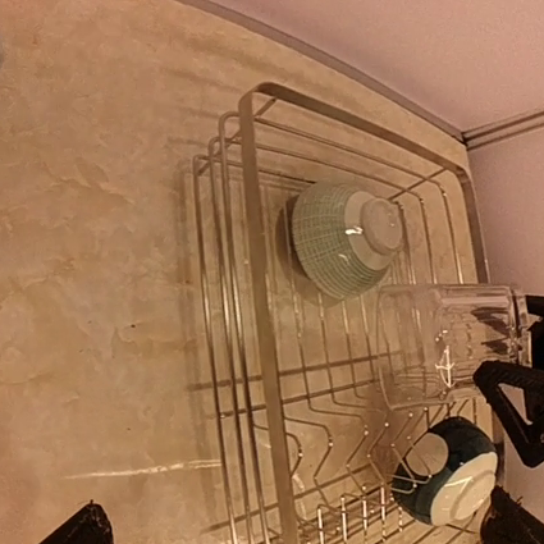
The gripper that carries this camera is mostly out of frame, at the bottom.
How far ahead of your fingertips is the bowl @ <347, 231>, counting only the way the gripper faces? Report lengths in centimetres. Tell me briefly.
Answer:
29.2 cm or so.
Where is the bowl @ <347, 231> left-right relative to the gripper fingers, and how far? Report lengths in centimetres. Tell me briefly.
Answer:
Something like 4.7 cm right.
